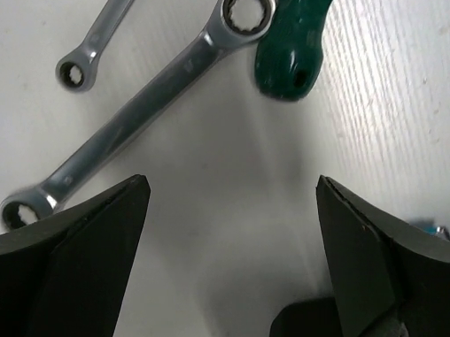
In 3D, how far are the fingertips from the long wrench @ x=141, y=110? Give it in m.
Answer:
0.090 m in a straight line.
